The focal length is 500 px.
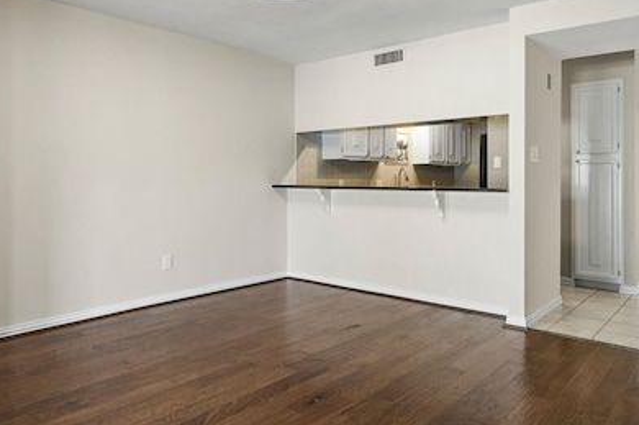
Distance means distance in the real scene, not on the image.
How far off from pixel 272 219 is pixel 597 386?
145 inches

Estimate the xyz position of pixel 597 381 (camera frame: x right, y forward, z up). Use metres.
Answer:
(1.54, 2.71, -0.93)

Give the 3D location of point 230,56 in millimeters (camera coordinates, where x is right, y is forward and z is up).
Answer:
(-877, 5057, 1559)

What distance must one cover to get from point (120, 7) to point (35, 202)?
63.3 inches

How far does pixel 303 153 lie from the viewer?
5736 millimetres

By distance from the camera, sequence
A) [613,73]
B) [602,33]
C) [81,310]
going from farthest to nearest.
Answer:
[613,73]
[81,310]
[602,33]

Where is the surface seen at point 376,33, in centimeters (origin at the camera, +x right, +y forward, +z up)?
(51, 440, 159)

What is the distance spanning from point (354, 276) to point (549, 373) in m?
2.56

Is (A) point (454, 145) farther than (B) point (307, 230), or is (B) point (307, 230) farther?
(B) point (307, 230)

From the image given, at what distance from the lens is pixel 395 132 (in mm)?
4860

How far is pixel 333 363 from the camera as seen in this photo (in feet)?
10.1

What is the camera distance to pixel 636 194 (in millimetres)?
4899

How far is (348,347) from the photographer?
3.38 m

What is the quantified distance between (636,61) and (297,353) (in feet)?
14.3

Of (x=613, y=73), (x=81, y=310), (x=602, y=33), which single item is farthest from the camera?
(x=613, y=73)

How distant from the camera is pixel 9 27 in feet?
12.0

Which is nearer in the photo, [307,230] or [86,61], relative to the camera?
[86,61]

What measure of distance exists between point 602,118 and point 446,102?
188cm

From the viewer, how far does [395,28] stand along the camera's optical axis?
4.24 metres

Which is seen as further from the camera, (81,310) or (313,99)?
(313,99)

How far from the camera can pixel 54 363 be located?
3.18 meters

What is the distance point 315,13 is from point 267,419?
2.97 meters

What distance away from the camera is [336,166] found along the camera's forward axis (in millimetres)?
5348
